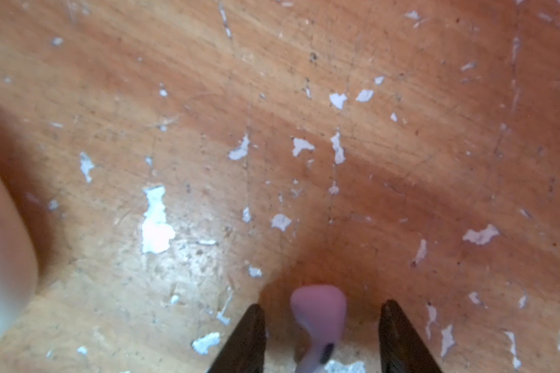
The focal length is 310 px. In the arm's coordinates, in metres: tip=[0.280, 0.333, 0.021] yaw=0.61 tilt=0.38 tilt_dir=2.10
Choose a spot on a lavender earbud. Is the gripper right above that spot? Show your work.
Lavender earbud: at (319, 321)
Spot straight below the gripper: (320, 314)
Offset right in the image ~ 0.000 m
Offset up in the image ~ -0.002 m
Image right, in the arm's axes = (cos(yaw), sin(yaw)) = (cos(0.61), sin(0.61)) = (0.820, 0.573)
Image up, in the arm's axes = (-sin(yaw), cos(yaw)) = (-0.573, 0.820)
Move = offset right * image right + offset up * image up = 0.000 * (0.820, 0.573) + (-0.002) * (-0.573, 0.820) = (0.001, -0.002) m
New position = tip + move = (0.280, 0.333) + (0.001, -0.002) = (0.281, 0.331) m
Distance to move = sqrt(0.001**2 + (-0.002)**2) = 0.002 m
Lined up (within 0.02 m)? 0.002 < 0.02, so yes
